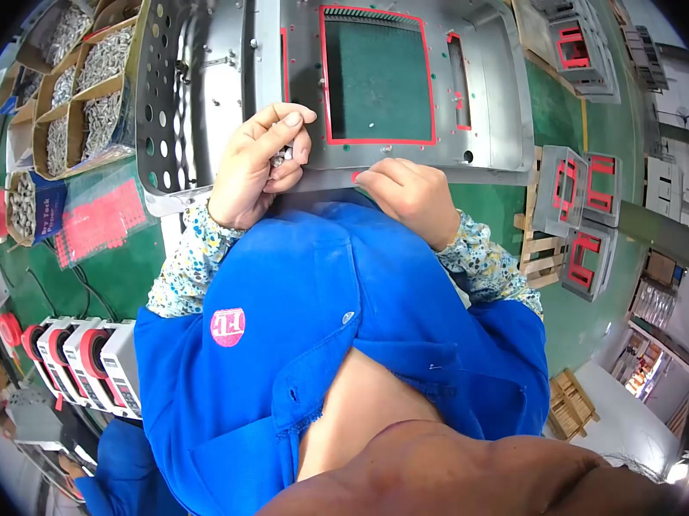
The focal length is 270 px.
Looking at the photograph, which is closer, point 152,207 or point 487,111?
point 152,207

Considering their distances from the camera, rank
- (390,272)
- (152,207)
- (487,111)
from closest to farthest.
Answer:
(390,272) < (152,207) < (487,111)

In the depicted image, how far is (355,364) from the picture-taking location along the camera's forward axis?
0.549 ft

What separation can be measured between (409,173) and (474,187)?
1531mm

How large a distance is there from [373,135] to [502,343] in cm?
43.5

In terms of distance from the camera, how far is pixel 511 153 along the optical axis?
0.458m

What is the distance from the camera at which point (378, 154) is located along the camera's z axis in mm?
411

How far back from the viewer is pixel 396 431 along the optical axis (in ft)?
0.250

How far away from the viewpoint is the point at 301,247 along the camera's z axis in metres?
0.209

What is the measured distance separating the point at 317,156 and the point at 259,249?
237 mm

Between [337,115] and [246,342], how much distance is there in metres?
0.445

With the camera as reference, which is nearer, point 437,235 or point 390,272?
point 390,272

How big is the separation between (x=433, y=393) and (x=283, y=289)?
0.128 meters

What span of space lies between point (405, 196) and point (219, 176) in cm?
16.0

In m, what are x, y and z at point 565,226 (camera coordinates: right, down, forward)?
(1.598, -0.249, 1.415)

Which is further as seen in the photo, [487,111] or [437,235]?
[487,111]

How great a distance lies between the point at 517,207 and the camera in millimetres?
1555

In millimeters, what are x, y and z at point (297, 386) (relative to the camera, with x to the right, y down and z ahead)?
(-26, 72, 133)

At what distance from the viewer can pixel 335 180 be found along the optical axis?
0.984 feet

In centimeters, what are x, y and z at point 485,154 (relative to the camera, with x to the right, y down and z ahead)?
(28.5, -21.3, 45.5)

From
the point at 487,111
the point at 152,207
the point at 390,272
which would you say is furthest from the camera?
the point at 487,111

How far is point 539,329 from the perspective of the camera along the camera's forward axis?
236 millimetres

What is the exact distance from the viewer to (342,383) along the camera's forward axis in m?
0.158
